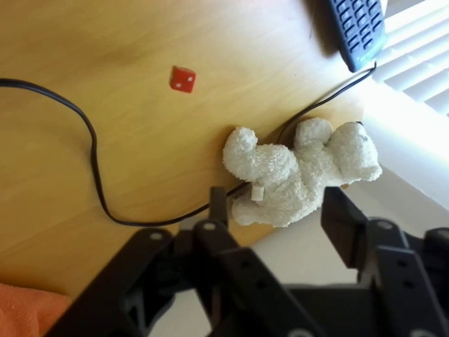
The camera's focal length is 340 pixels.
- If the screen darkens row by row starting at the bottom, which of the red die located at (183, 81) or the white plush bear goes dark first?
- the white plush bear
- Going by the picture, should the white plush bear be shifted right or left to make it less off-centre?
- left
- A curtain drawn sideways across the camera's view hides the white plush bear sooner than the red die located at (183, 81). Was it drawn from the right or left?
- right
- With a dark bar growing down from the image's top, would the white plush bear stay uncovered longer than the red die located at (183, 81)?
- yes
